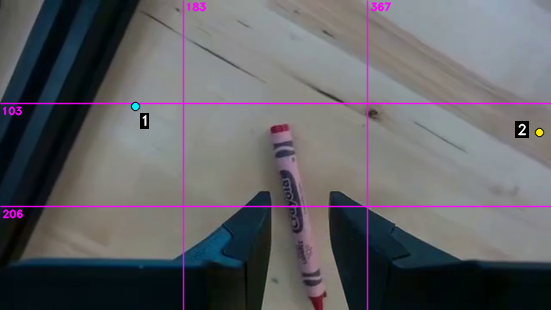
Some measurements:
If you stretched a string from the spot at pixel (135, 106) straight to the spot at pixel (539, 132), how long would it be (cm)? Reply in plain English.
As the crow flies, the spot at pixel (135, 106) to the spot at pixel (539, 132) is 18.3 centimeters.
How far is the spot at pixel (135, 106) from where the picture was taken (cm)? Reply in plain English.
The estimated depth of the spot at pixel (135, 106) from the camera is 12.6 centimeters.
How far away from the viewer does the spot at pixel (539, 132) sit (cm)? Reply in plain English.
The camera sees the spot at pixel (539, 132) at a depth of 12.4 centimeters.
